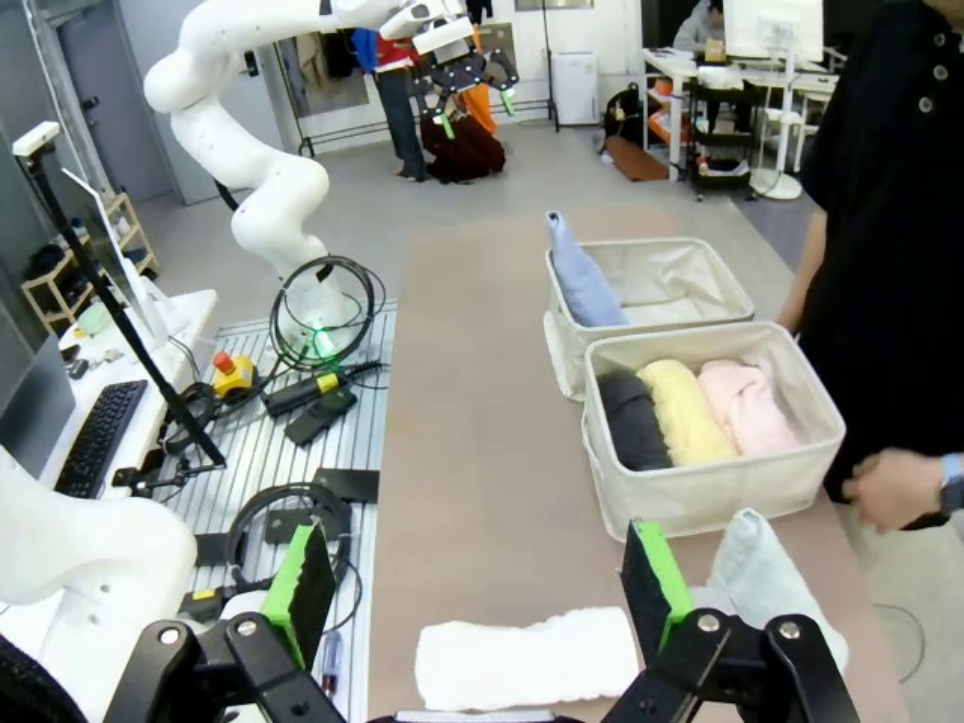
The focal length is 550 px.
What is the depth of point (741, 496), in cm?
55.8
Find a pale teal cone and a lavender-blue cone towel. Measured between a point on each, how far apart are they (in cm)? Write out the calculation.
Pale teal cone: pixel (759, 580), depth ~ 40.6 cm
Lavender-blue cone towel: pixel (580, 277), depth ~ 78.9 cm
Gap across the image ~ 33.5 cm
Depth gap = 78.9 - 40.6 = 38.3 cm
Distance = sqrt(gap across the image**2 + depth gap**2) = sqrt(33.5**2 + 38.3**2) = 50.9 cm
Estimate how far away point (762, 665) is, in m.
0.086
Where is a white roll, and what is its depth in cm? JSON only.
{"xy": [527, 660], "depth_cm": 47.1}
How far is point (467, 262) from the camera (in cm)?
110.2
